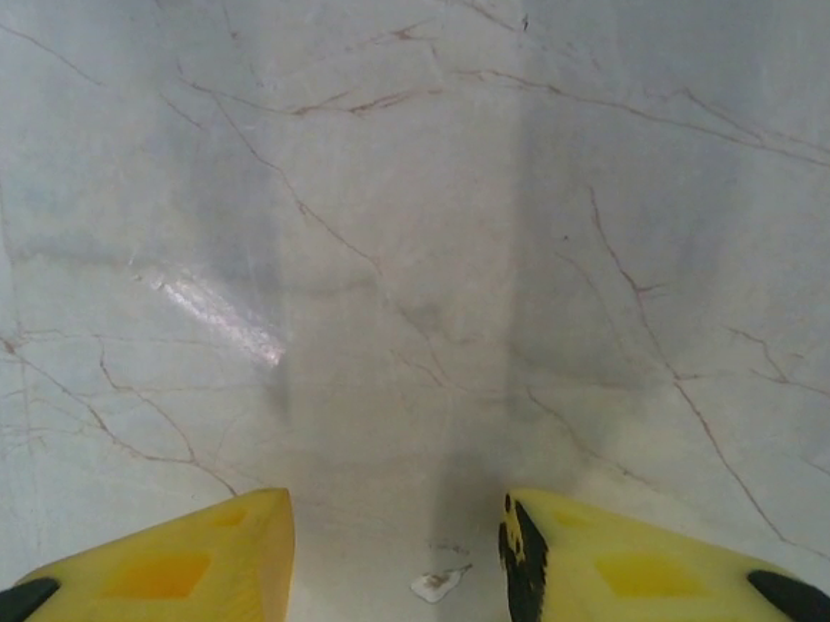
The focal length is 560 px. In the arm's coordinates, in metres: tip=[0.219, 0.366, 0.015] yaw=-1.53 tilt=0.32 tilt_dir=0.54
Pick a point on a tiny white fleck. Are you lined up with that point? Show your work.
Tiny white fleck: at (437, 584)
Where the gripper would land: (402, 509)
Error right in the picture ~ 0.005 m
Error up in the picture ~ -0.014 m
Picture right, in the arm's axes = (cos(yaw), sin(yaw)) = (cos(-1.53), sin(-1.53)) = (0.041, -0.999)
Picture up, in the arm's axes = (-sin(yaw), cos(yaw)) = (0.999, 0.041)
Move = error right * picture right + error up * picture up = 0.005 * (0.041, -0.999) + (-0.014) * (0.999, 0.041) = (-0.014, -0.006) m
Goal = tip + move = (0.219, 0.366) + (-0.014, -0.006) = (0.205, 0.360) m
Length of the move = sqrt((-0.014)**2 + (-0.006)**2) = 0.015 m
Lined up (within 0.02 m)? 0.015 < 0.02, so yes
